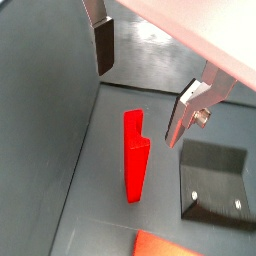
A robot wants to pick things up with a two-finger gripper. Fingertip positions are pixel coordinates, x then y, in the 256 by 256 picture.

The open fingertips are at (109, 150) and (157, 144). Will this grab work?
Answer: Yes

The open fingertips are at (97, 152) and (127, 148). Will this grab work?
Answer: No

